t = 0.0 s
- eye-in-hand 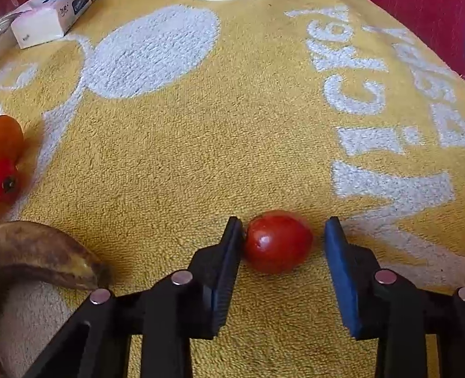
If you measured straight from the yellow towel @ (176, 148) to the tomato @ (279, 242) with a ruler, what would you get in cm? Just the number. 8.6
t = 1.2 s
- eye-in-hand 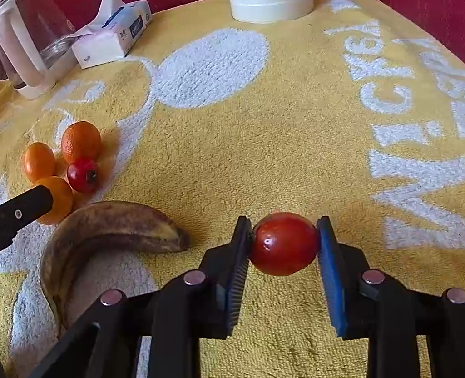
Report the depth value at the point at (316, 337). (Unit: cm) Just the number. 11.9
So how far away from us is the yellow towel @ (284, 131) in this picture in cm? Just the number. 19.9
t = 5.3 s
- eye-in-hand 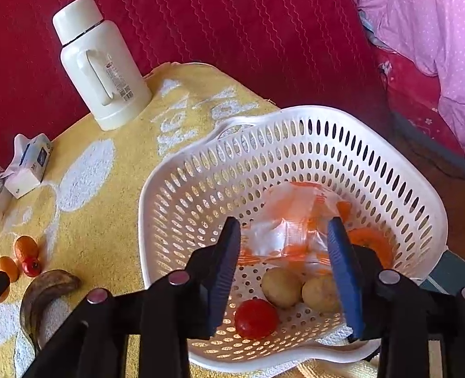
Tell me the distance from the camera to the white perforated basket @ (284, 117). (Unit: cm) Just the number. 21.1
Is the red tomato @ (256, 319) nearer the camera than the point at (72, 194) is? Yes
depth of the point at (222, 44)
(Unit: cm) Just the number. 82.6
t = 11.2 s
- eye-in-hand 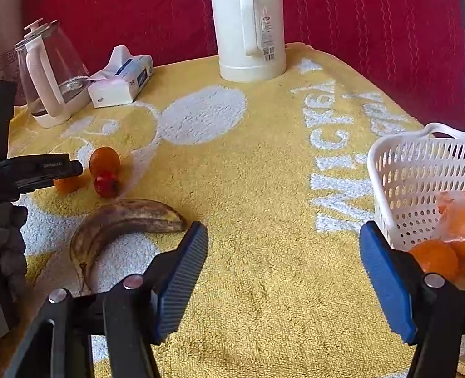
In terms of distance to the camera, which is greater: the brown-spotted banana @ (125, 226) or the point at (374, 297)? brown-spotted banana @ (125, 226)
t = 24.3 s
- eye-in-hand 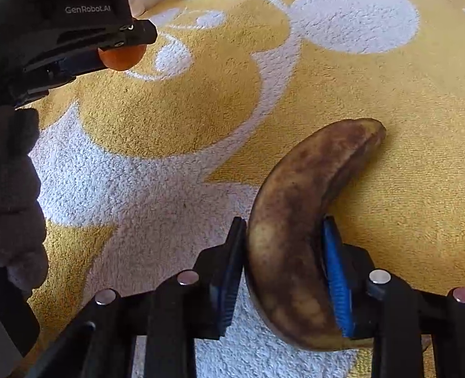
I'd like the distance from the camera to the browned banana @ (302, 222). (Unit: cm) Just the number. 10.7
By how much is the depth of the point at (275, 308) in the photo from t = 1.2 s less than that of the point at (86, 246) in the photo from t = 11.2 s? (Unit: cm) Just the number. 9.2
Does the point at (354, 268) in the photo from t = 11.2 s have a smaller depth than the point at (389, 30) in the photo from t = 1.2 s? Yes
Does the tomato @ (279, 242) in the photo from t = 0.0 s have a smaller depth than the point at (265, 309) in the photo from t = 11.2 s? Yes
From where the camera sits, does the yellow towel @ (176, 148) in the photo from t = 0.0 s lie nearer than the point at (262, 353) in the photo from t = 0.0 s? No
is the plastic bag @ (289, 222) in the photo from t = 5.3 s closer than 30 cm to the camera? Yes
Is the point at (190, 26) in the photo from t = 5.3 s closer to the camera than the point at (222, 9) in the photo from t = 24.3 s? No
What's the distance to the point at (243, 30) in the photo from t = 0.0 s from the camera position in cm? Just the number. 22.2
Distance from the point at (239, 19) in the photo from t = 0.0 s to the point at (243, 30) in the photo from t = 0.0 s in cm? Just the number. 2.5
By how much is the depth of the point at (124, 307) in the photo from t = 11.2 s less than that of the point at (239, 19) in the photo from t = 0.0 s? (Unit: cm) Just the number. 16.2
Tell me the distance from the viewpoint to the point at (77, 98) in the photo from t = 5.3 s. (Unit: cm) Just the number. 78.3
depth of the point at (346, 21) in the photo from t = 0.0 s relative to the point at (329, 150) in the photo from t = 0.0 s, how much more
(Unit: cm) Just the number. 7.7
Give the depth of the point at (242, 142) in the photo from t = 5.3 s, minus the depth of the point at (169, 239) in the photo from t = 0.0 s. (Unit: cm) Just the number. 8.6
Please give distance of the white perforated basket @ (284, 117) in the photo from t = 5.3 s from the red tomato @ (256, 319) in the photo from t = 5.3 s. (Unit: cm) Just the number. 14.9
